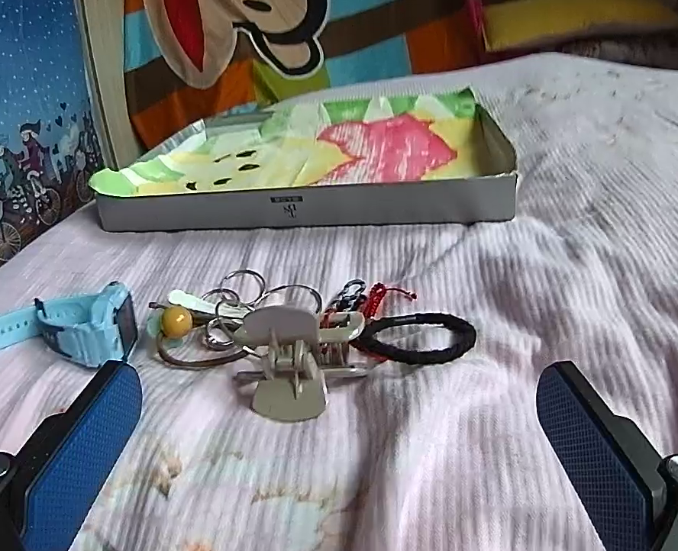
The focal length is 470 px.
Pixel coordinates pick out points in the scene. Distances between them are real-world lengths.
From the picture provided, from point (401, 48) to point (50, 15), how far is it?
1.125m

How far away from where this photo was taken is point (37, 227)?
3.188 feet

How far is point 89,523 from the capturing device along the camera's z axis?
13.4cm

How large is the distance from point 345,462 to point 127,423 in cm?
9.0

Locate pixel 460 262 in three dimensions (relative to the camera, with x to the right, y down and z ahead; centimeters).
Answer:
(7.2, -0.7, 27.4)

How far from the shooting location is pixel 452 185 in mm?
306

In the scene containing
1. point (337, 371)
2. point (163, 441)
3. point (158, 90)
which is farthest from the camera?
point (158, 90)

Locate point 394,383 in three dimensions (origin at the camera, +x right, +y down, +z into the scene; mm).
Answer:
(23, 46, 196)

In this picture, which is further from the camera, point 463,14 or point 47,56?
point 463,14

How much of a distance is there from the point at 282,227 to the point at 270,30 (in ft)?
4.418

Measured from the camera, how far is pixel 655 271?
0.217 meters

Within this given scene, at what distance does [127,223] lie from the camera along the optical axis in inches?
14.44

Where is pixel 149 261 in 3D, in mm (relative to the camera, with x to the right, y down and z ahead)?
(-142, -9, 334)

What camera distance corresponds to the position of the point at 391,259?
0.302 meters

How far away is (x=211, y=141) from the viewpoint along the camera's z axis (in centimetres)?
55.1

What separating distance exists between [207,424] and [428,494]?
9.4 cm

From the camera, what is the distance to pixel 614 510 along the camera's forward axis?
0.069 meters

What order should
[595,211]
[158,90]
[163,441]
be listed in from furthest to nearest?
[158,90]
[595,211]
[163,441]

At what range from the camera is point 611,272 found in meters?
0.230

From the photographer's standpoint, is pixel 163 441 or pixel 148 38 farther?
pixel 148 38

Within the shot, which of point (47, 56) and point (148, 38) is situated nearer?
point (47, 56)

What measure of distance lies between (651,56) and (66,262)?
4.796ft

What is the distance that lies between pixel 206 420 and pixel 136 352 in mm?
78
